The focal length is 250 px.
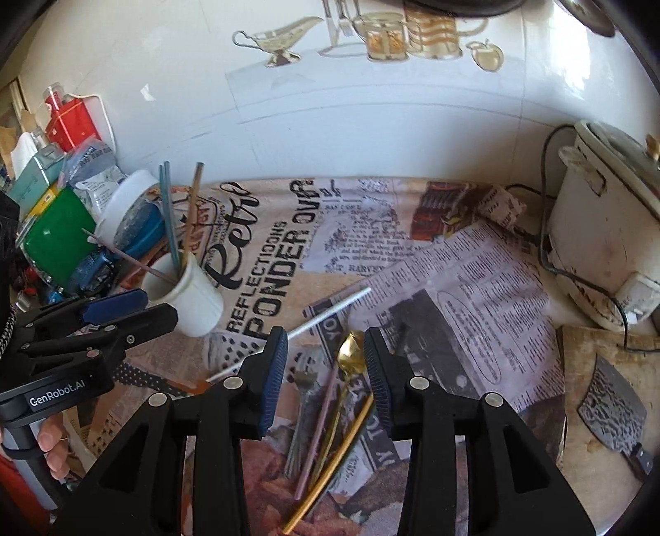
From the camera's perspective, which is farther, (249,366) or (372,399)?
(372,399)

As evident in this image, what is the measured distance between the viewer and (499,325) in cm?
24.4

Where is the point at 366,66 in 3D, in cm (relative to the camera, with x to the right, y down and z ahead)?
(5.7, -27.1, 25.1)

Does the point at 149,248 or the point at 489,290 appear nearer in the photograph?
the point at 489,290

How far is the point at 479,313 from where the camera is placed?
26.0cm

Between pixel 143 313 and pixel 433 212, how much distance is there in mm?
401

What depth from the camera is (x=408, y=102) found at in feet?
0.91

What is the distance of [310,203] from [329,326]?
0.24 m

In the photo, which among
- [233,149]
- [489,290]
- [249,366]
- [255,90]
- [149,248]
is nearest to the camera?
[249,366]

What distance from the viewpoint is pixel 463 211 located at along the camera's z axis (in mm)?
367

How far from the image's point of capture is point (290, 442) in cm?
21.6

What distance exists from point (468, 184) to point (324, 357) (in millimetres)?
321

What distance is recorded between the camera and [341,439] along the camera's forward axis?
0.690ft

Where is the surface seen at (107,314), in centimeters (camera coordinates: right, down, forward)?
(-15.3, 3.0, 13.1)

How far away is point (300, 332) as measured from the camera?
293 mm

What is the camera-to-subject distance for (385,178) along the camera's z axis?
36.4 cm

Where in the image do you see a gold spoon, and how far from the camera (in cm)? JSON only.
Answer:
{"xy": [350, 356], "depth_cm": 25.7}

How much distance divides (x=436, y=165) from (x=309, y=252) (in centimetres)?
24.0
